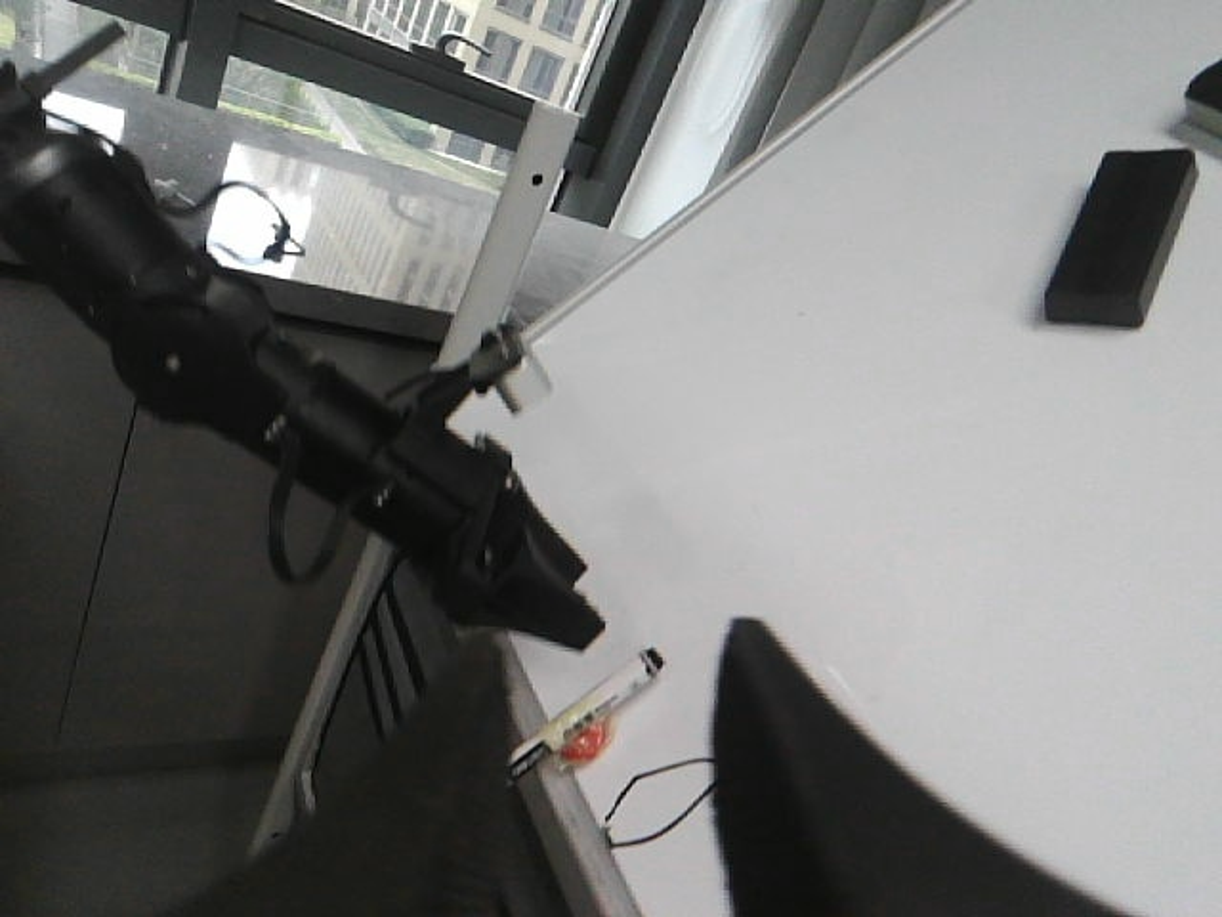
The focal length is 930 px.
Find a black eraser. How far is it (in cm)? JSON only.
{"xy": [1121, 234], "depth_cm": 52.1}
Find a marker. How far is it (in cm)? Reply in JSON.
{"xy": [594, 705], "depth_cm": 52.9}
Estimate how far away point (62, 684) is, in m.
1.203
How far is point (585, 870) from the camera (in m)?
0.487
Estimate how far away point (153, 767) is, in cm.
135.4
